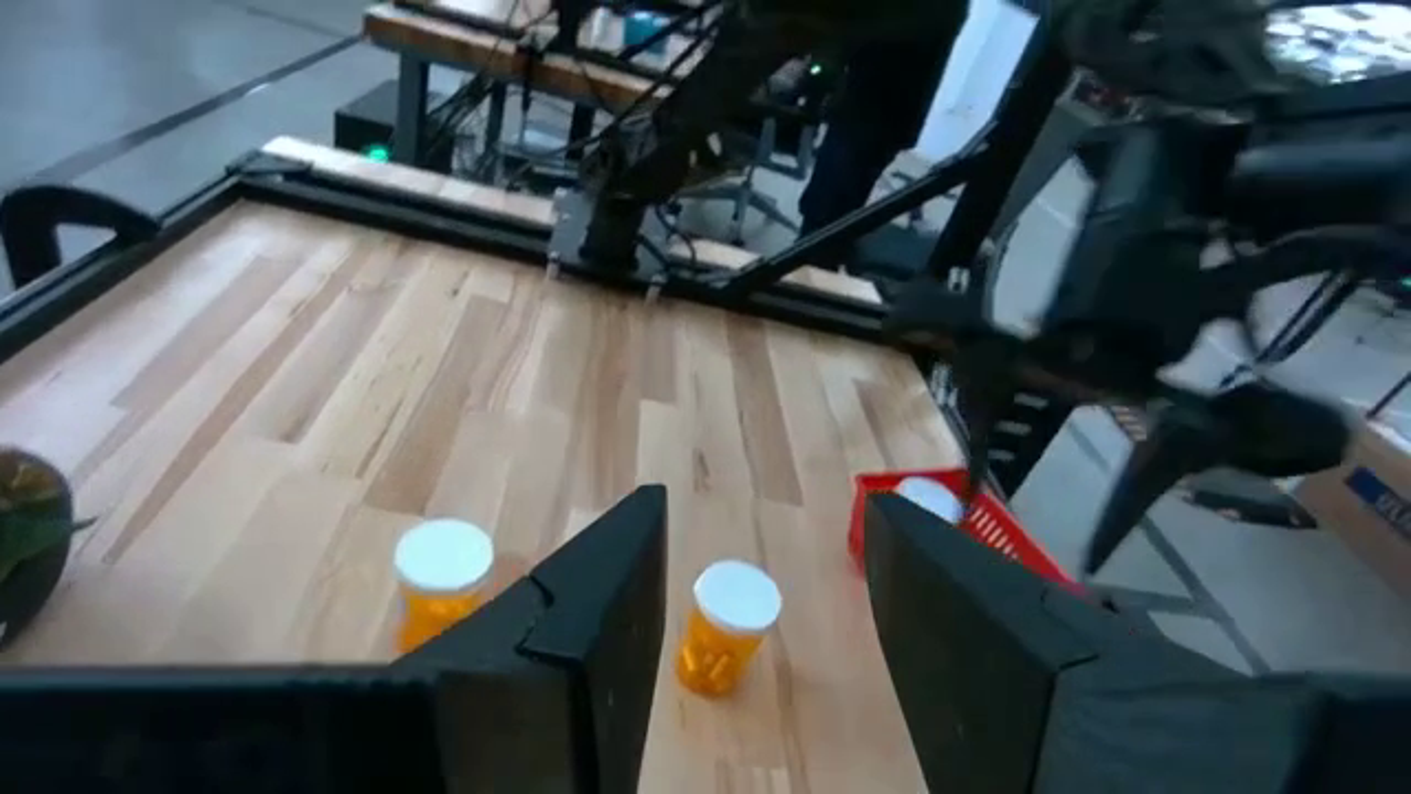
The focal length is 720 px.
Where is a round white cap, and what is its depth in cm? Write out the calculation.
Pixel: (737, 592)
Edges: (695, 596), (781, 596)
Size in the image = 781 - 695 = 86 px
True size ~ 4.6 cm
Depth = focal length * true size / size in the image = 720 * 4.6 / 86 = 38.5 cm
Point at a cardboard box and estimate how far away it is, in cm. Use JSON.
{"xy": [1354, 495], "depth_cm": 270.4}
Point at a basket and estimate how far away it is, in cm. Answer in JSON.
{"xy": [997, 519], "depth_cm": 51.7}
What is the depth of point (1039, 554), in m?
0.497
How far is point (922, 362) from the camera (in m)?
0.822
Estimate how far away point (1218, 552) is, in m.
2.413
